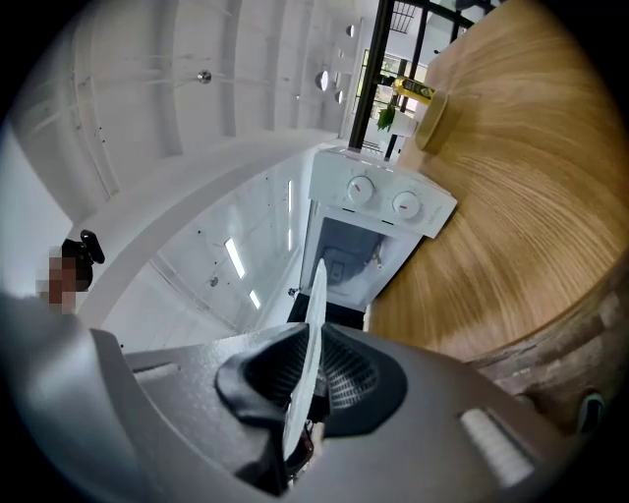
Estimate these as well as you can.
Prompt: Given pixel (206, 257) and pixel (280, 286), return the one closer to the camera.
Response: Pixel (206, 257).

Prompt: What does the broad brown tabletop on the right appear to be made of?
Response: Wood or a wood-effect material

Prompt: Camera distance of pixel (223, 182)?
Response: Roughly 1.34 m.

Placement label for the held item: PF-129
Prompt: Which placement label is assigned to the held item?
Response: PF-129

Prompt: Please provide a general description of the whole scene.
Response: A wide-angle view from a gripper shows its dark, ridged jaws holding a thin, pale item in front of a white appliance with two round knobs. A surface with a wood-grain pattern extends along the right, with a yellow container and some greenery near its far end. The surroundings include white walls and a white ceiling with lights.

Prompt: How far from the camera would you say the microwave at (384, 207) is?
Response: Roughly 0.23 m.

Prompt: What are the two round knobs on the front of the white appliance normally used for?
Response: Adjusting the appliance's settings

